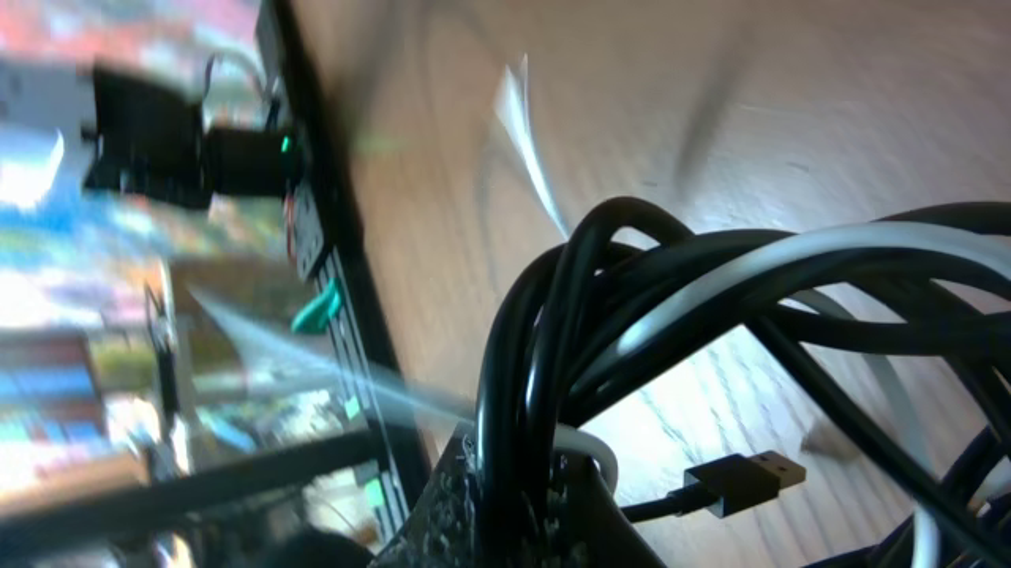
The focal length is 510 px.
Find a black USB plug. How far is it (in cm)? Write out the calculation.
Pixel: (732, 483)
Edges: (705, 464), (722, 517)
Apparent size = sqrt((722 - 705)^2 + (517 - 464)^2) = 56 px
Actual size: about 1.5 cm
Depth = focal length * actual size / apparent size = 510 * 1.5 / 56 = 13.7 cm
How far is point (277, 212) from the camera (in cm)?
44.0
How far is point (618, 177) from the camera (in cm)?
20.3
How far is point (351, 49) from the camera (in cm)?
39.4
